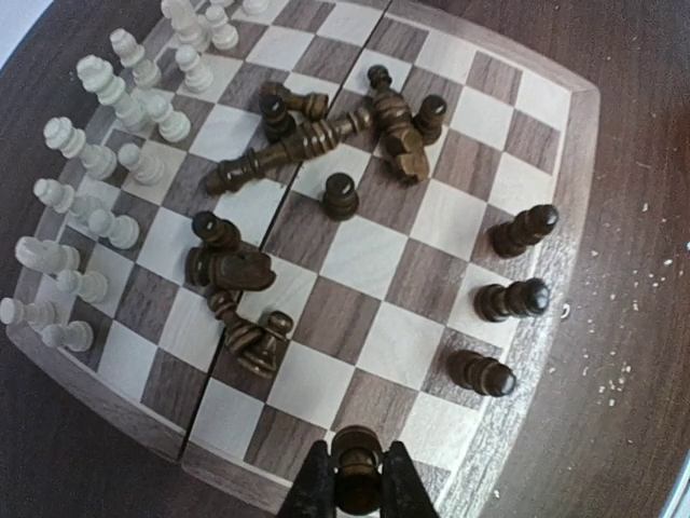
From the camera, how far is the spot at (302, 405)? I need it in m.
about 0.148 metres

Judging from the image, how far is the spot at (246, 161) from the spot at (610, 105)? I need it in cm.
about 25.1 centimetres

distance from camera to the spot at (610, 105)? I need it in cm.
about 20.2 centimetres

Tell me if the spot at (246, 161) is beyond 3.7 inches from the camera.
yes

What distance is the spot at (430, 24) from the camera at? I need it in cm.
about 17.8 centimetres

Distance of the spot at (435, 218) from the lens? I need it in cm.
about 16.1 centimetres

